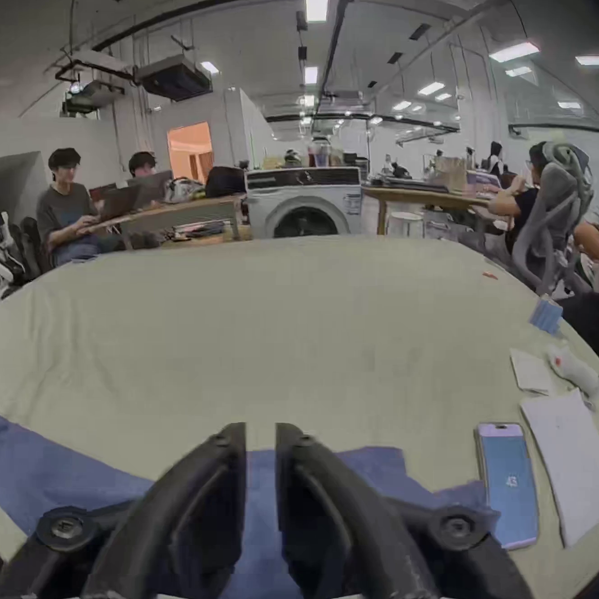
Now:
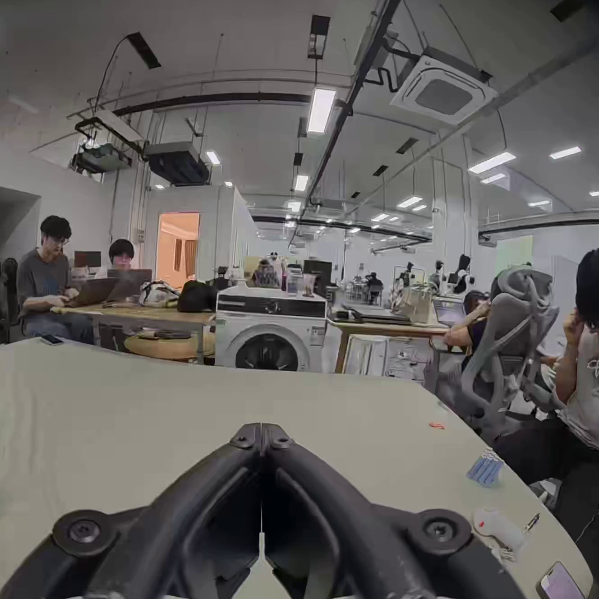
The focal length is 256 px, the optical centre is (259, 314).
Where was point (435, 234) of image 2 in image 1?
[462, 124]
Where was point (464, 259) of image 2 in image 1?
[496, 145]
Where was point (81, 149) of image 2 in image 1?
[69, 95]
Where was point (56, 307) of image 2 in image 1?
[82, 229]
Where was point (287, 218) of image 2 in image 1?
[302, 115]
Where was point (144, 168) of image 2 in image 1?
[139, 92]
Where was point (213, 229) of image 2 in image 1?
[226, 137]
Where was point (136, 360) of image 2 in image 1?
[173, 250]
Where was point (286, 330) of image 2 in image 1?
[321, 200]
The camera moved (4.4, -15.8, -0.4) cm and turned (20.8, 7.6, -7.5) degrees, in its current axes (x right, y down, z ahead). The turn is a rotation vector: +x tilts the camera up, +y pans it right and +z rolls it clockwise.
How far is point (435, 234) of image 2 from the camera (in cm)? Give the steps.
Same point in image 1: (462, 124)
Lens distortion: too large to triangulate
Estimated depth ≈ 530.9 cm
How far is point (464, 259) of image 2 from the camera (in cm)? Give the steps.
Same point in image 1: (496, 145)
Lens distortion: too large to triangulate
Estimated depth ≈ 313.0 cm
